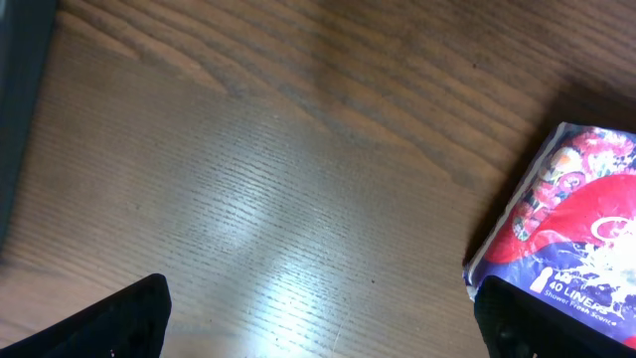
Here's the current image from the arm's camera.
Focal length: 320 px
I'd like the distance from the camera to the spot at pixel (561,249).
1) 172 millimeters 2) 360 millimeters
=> 1)
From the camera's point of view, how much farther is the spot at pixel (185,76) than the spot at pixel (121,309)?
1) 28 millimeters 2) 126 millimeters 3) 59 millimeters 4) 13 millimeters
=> 2)
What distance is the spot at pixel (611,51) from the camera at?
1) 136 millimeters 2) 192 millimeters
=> 2)
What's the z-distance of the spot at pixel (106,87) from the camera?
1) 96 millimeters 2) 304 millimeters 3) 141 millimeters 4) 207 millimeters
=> 4)
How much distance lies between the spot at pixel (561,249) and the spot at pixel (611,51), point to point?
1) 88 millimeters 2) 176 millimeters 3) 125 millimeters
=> 3)
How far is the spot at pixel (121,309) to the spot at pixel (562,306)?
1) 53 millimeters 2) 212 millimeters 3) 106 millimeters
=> 2)
